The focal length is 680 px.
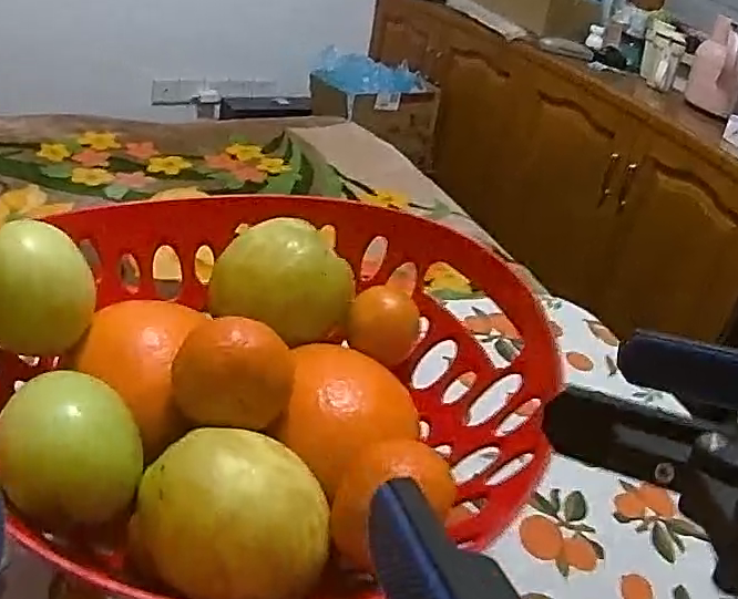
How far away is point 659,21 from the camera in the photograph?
162.9cm

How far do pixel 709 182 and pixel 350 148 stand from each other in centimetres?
77.5

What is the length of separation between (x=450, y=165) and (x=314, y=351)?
1.807 meters

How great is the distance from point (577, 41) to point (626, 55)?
14.8 centimetres

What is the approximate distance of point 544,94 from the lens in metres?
1.646

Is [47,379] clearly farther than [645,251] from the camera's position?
No

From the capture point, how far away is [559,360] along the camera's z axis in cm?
25.4

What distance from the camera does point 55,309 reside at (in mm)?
231

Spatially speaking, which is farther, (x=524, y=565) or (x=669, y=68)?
(x=669, y=68)

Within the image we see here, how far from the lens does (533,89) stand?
1676 mm

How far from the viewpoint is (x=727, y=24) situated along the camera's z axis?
1368mm

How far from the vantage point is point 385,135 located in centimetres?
194.3

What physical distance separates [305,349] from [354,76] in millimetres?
1790

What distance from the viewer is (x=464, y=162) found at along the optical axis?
6.405 ft

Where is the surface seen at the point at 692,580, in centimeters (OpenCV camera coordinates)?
(17.9, 14.0, 30.8)

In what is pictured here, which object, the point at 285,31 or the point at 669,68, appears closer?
the point at 669,68

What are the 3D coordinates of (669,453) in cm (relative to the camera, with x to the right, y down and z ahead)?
(7.4, 3.5, 15.0)

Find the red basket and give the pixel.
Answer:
(513, 353)
